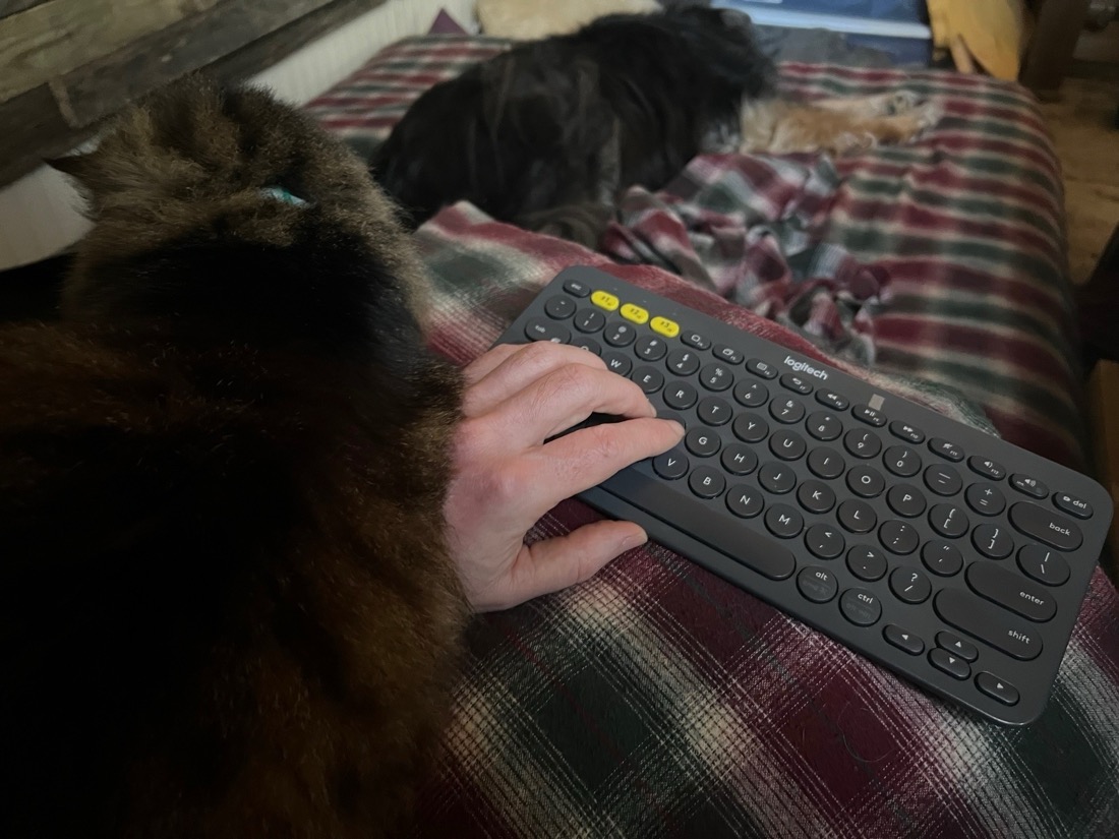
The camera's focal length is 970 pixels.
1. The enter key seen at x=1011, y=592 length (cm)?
3.5 cm or so.
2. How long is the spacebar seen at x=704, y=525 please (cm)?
I make the spacebar seen at x=704, y=525 about 7.9 cm.
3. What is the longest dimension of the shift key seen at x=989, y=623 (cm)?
Roughly 4.2 cm.
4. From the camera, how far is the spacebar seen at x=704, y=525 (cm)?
It's about 37.8 cm away.
